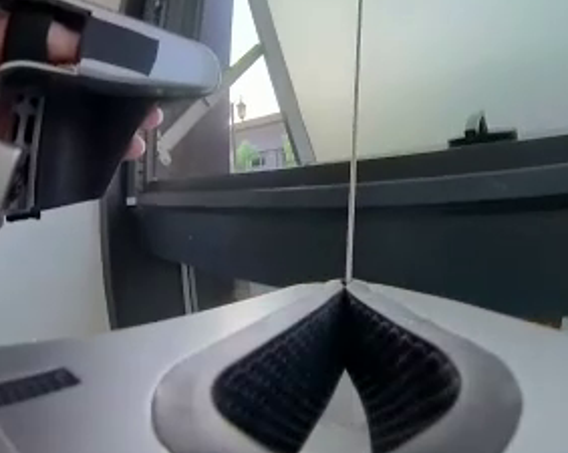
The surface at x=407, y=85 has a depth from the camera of 46.4 centimeters.
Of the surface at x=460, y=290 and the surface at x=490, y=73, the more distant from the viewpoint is the surface at x=490, y=73.
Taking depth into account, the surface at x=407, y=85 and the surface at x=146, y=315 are 58.5 centimeters apart.
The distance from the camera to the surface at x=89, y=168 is 15.7 centimeters.
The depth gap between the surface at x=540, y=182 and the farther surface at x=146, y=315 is 38.5 centimeters.
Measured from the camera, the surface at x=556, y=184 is 11.2 centimeters away.
